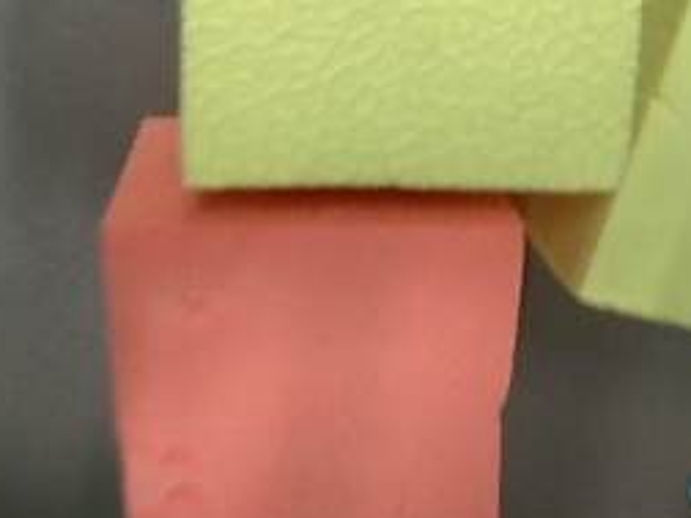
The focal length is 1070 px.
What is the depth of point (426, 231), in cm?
13.9
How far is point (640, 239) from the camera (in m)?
0.151
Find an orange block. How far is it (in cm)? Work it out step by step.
Position in the image: (308, 338)
Edge pixels: (113, 364), (511, 364)
Size in pixels = 511 - 113 = 398 px
Actual size: about 5.3 cm
Distance = focal length * actual size / size in pixels = 1070 * 5.3 / 398 = 14.2 cm
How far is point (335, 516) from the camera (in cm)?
14.8
